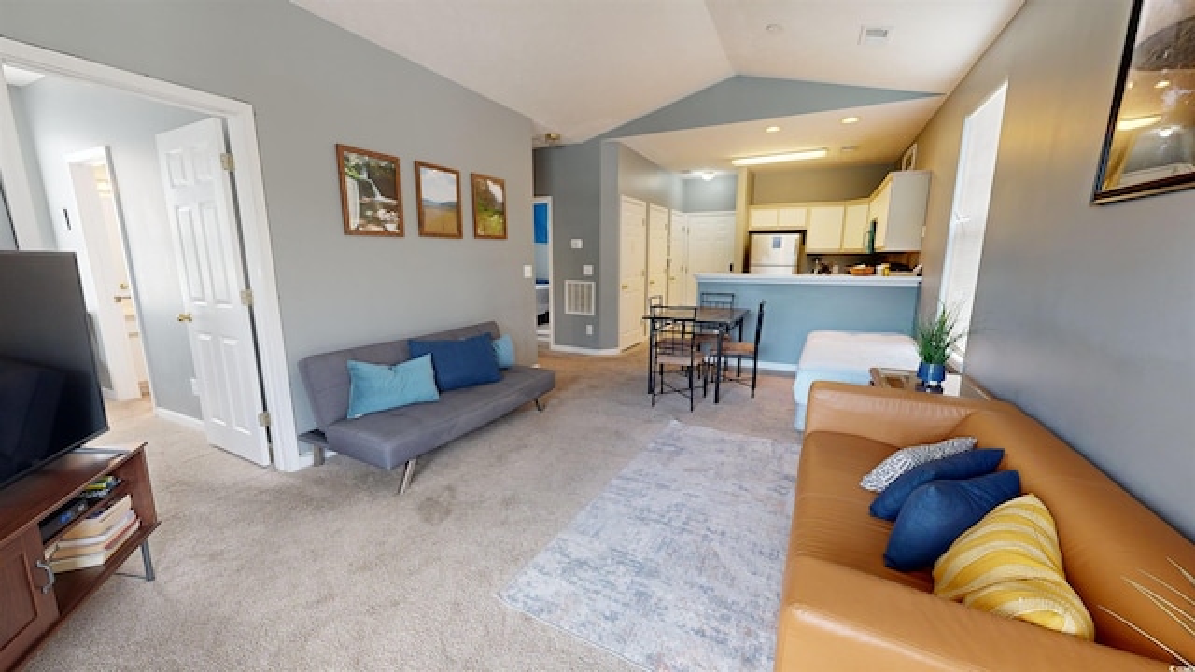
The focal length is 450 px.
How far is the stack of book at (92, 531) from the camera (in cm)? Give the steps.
Opposite edges: (53, 572), (134, 509)
Actual size ≈ 36.2 cm
Size in the image = √((134 − 53)² + (572 − 509)²) = 103 px
Depth = focal length × actual size / size in the image = 450 × 36.2 / 103 = 158.2 cm
